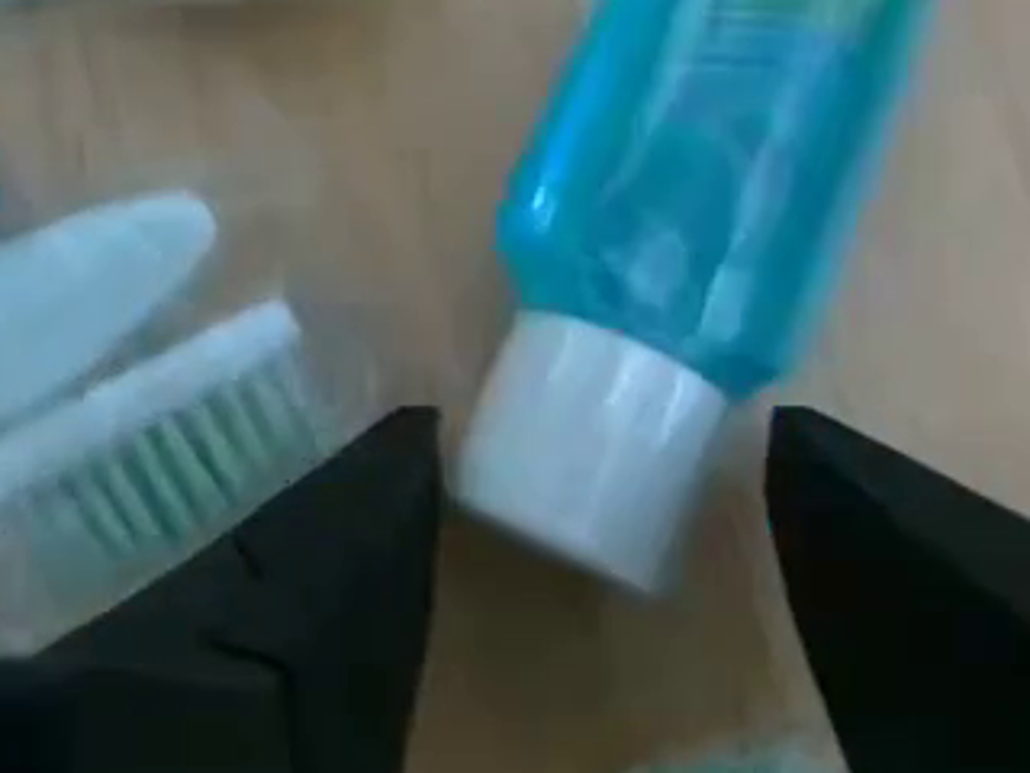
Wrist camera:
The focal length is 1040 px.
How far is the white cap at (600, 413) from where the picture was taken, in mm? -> about 94 millimetres
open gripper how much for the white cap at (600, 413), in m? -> about 0.02 metres
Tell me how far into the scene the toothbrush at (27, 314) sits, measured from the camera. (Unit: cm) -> about 10 centimetres
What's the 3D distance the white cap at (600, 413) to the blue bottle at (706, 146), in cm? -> about 3 centimetres
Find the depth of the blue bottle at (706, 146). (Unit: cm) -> about 10 centimetres
